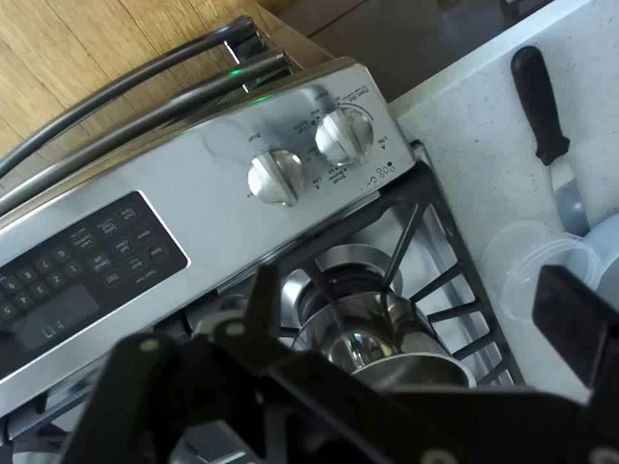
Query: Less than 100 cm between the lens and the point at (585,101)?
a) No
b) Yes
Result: b
